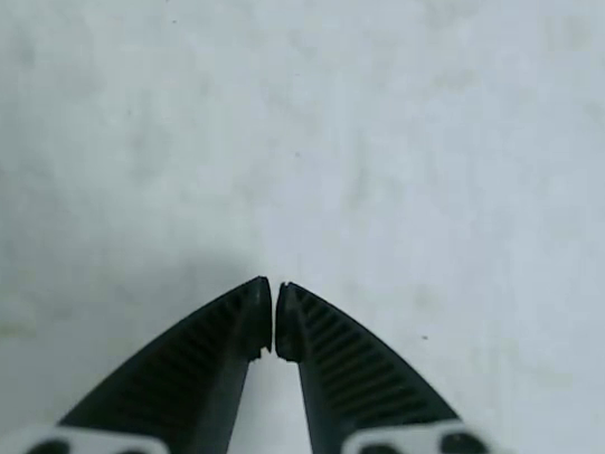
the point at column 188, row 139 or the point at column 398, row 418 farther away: the point at column 188, row 139
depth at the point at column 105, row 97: 143 millimetres
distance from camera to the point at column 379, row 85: 150 millimetres
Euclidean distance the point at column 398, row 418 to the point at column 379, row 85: 99 millimetres
